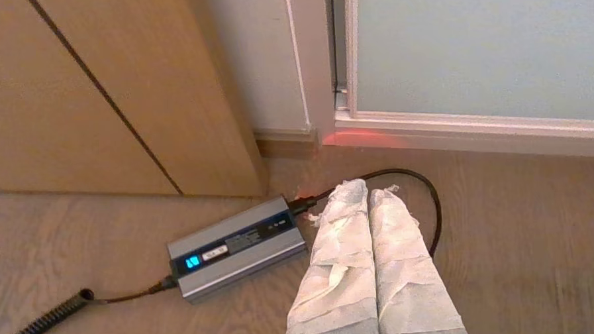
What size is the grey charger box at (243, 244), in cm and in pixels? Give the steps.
Actual size ≈ 22.6 cm
Endpoints: (174, 277), (295, 220)
Size in pixels = √((295 - 174)² + (277 - 220)²) = 134 px
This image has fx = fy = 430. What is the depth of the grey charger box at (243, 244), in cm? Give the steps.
Distance from the camera = focal length · actual size / size in pixels = 430 · 22.6 / 134 = 72.5 cm
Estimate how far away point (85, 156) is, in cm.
71.6
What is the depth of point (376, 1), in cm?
58.8
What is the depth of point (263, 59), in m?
0.669
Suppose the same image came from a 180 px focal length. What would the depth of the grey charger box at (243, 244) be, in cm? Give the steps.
Distance from the camera = focal length · actual size / size in pixels = 180 · 22.6 / 134 = 30.4 cm
